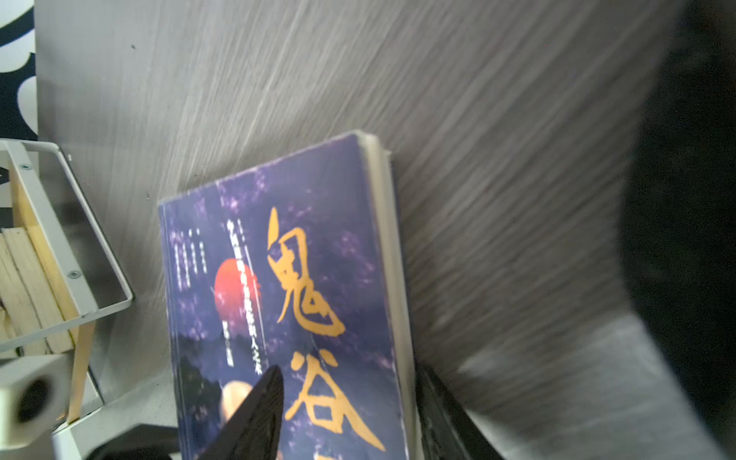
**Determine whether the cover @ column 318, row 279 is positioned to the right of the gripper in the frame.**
No.

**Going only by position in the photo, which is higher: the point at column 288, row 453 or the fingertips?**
The fingertips.

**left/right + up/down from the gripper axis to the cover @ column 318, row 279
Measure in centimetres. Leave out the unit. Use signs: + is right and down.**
[-1.2, -3.7]

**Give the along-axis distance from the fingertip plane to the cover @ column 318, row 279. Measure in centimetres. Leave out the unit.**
0.7

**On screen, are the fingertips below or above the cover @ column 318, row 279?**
Below.

